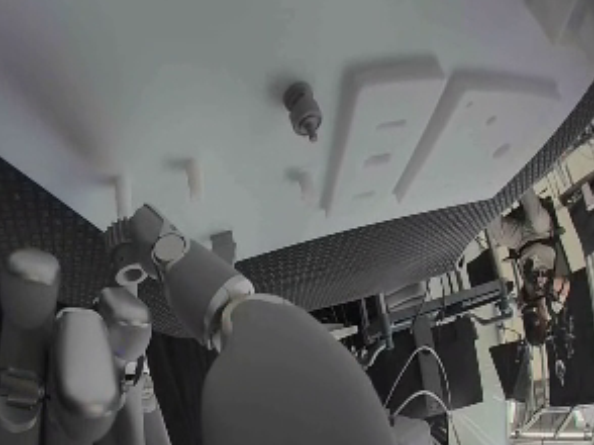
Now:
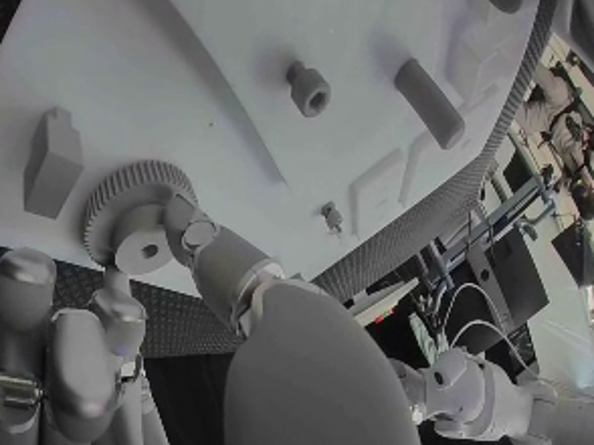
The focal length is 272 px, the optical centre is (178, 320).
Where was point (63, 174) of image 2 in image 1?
moved
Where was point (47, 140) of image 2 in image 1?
moved
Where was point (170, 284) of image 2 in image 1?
out of view
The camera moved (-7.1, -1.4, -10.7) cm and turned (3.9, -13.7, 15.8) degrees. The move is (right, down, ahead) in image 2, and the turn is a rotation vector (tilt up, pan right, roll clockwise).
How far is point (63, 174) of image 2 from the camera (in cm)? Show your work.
In image 1: it moved, so can't triangulate
Depth by eye ≈ 7.2 cm
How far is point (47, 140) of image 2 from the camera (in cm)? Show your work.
In image 1: it moved, so can't triangulate
Depth by eye ≈ 6.7 cm
